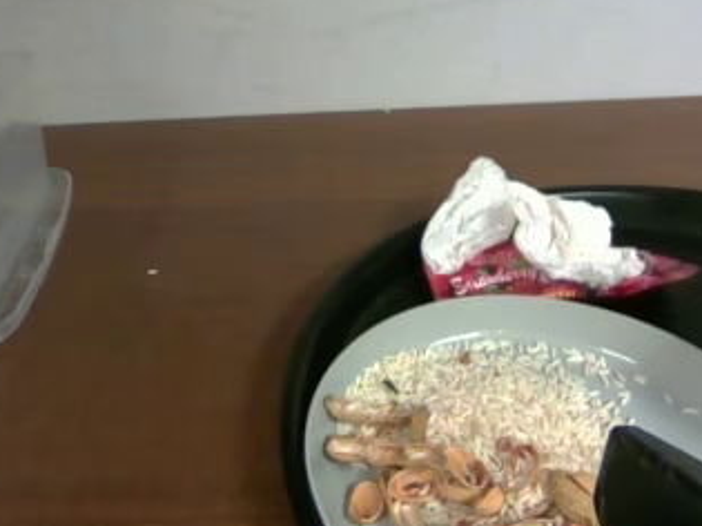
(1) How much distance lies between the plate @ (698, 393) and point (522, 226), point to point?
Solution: 4.7 inches
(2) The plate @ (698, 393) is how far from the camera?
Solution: 13.1 inches
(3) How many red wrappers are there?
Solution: There is one red wrapper.
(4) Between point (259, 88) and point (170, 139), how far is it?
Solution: 3.5 inches
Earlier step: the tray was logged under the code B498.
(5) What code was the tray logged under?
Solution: The tray was logged under the code B498.
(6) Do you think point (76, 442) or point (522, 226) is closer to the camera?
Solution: point (76, 442)
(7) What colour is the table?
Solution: dark brown
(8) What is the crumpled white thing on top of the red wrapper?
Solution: a crumpled tissue
